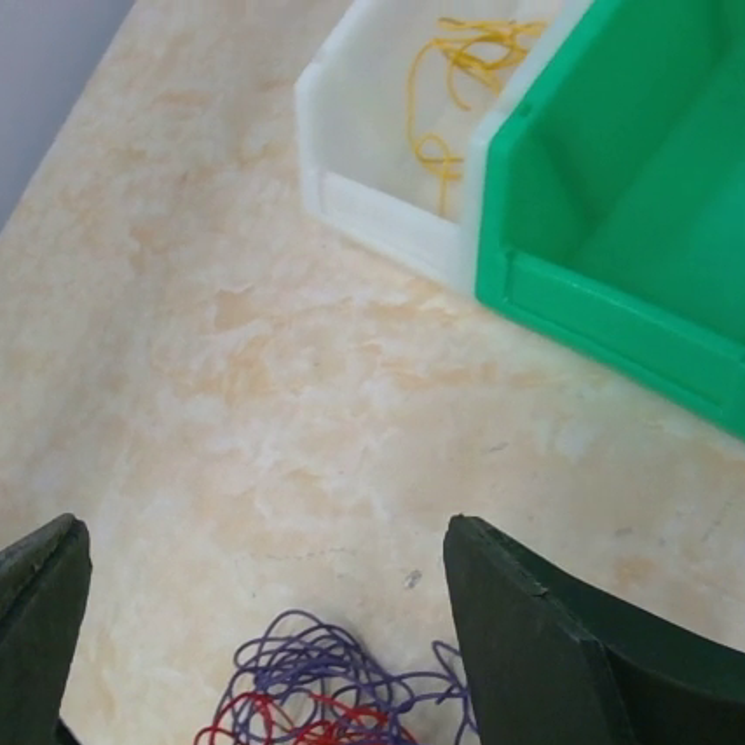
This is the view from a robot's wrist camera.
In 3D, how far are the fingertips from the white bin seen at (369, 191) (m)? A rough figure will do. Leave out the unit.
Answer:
0.23
